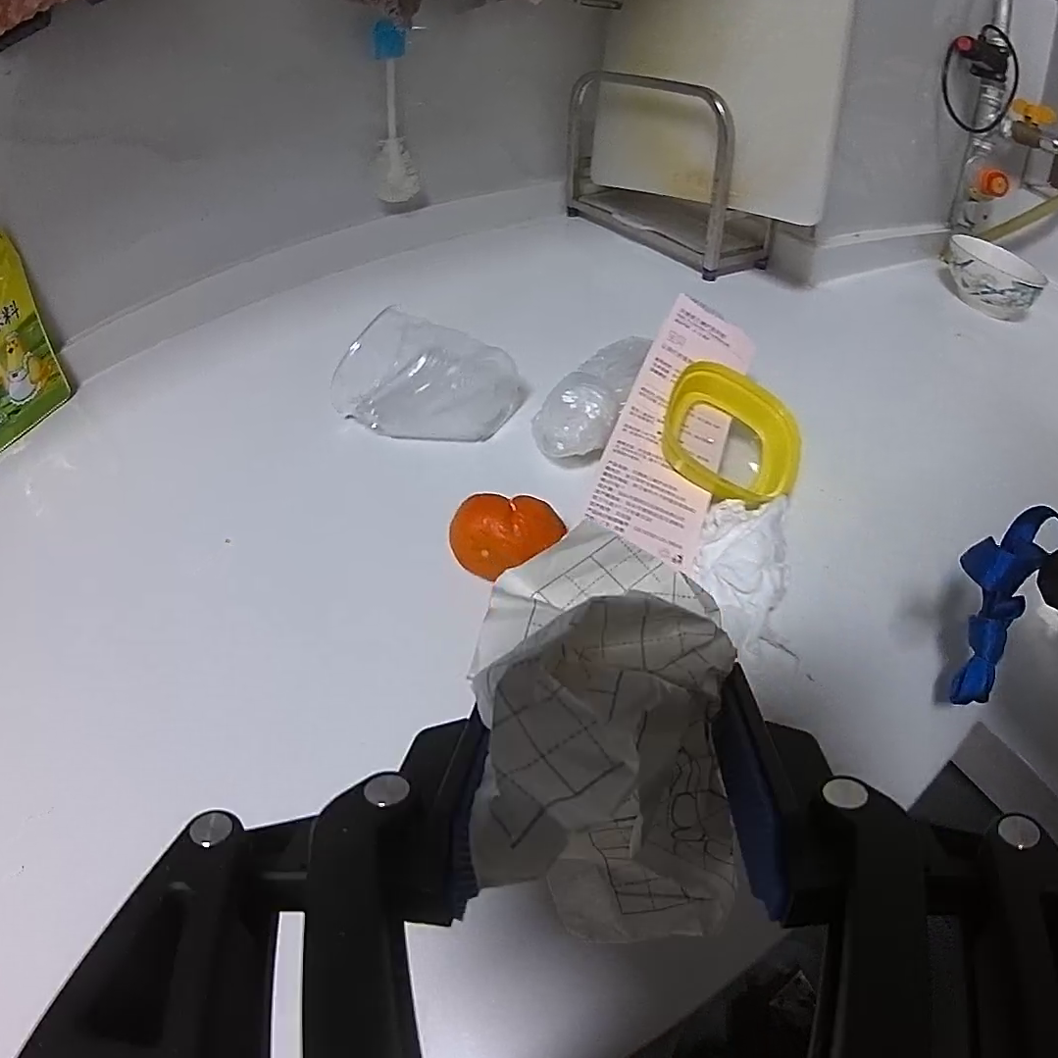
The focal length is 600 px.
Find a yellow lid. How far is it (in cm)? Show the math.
Position in the image: (716, 384)
Edge pixels: (671, 395), (794, 481)
Apparent size = sqrt((794 - 671)^2 + (481 - 395)^2) = 150 px
Physical size: about 7.4 cm
Distance = focal length * physical size / apparent size = 600 * 7.4 / 150 = 29.6 cm
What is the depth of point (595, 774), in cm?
9.0
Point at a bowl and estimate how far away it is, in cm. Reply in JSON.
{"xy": [988, 275], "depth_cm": 47.4}
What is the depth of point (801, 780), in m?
0.080
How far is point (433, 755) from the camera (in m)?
0.086
